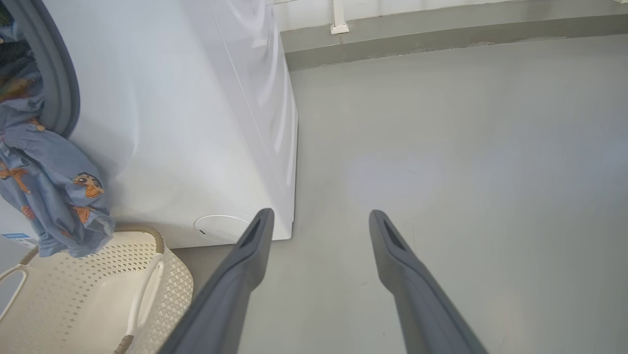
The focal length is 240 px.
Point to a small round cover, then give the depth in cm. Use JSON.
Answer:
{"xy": [220, 226], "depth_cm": 41.4}

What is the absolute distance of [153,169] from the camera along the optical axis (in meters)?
0.298

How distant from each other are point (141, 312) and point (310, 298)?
243mm

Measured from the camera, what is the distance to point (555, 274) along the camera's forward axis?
1.188ft

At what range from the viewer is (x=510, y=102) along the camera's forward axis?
0.608 metres

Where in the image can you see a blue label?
[14,236]

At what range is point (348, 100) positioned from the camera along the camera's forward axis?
0.714 m

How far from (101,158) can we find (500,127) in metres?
0.771

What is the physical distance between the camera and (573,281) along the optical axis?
13.78 inches

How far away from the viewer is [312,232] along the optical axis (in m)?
0.475

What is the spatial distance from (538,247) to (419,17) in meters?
0.830

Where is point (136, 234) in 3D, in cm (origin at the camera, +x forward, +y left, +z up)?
(39.5, 30.4, -9.6)

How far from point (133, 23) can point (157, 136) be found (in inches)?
4.56

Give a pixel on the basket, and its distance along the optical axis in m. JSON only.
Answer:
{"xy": [74, 294], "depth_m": 0.438}

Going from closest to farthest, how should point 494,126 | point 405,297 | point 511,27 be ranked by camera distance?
point 405,297 → point 494,126 → point 511,27

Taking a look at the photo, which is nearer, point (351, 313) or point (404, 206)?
point (351, 313)

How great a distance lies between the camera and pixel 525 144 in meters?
0.520

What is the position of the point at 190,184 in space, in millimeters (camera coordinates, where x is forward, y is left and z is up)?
(323, 171, -10)

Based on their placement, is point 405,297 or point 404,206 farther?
point 404,206

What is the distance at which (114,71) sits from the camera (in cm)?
22.0
